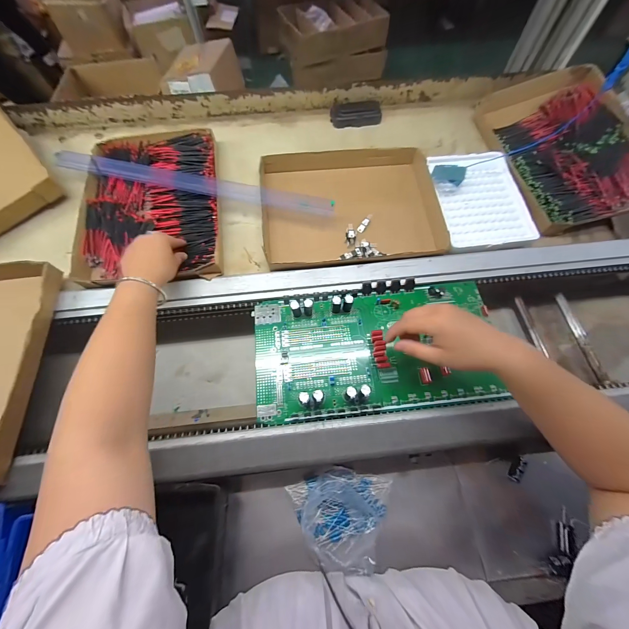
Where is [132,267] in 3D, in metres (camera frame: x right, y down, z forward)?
(-0.251, -0.065, 0.376)

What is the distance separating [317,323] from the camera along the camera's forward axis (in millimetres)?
427

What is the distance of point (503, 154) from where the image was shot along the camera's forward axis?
1.696 ft

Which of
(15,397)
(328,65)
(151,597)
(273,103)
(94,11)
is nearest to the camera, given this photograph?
(151,597)

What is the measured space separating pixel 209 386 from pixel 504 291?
59.5 centimetres

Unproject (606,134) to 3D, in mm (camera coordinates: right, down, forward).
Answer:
(553, -341, 516)

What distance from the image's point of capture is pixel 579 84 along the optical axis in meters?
0.542

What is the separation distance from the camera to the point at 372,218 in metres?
0.499

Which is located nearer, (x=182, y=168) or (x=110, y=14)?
(x=182, y=168)

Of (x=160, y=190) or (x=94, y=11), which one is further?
(x=94, y=11)

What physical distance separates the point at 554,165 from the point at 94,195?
842 mm

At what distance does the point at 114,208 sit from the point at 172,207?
0.097m

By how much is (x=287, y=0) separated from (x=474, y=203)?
2.539 meters

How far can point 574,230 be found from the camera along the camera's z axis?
0.507m

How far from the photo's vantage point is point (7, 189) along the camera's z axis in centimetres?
59.2

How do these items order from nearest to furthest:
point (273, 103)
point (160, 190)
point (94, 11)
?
point (160, 190) < point (273, 103) < point (94, 11)

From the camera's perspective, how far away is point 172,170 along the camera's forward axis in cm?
50.9

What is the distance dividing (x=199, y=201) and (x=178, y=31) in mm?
1786

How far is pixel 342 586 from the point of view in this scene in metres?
0.248

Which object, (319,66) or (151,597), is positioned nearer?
(151,597)

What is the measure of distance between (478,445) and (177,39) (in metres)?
2.308

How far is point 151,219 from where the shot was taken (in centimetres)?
49.4

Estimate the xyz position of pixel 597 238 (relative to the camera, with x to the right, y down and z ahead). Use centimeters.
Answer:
(52.7, -14.2, 50.8)
